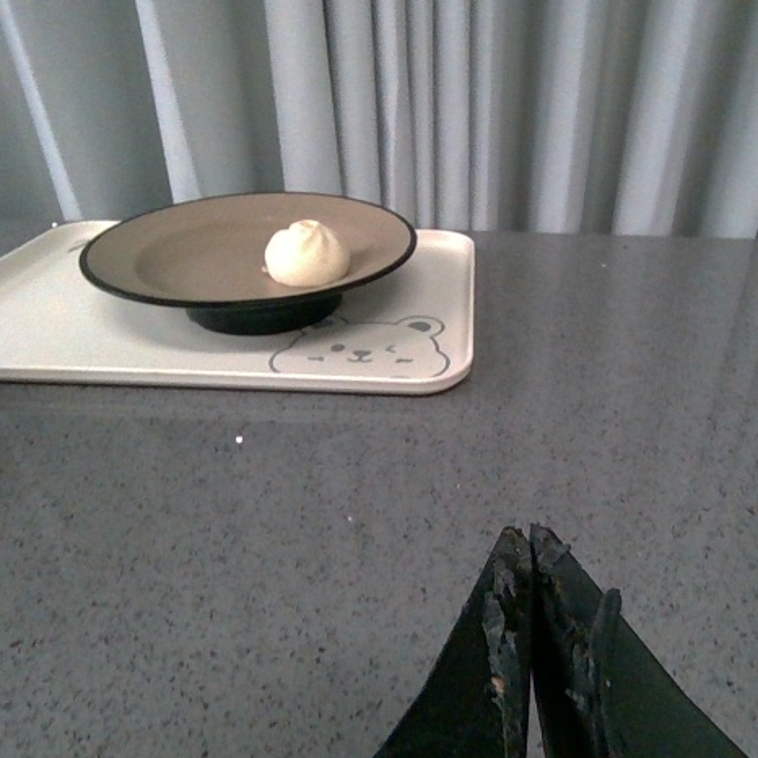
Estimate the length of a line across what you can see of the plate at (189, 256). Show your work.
True size ~ 20.6 cm
Edges: (82, 271), (407, 258)
Size in the image = sqrt((407 - 82)**2 + (271 - 258)**2) = 325 px
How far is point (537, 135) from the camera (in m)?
0.628
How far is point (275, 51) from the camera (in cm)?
56.6
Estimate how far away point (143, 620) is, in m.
0.243
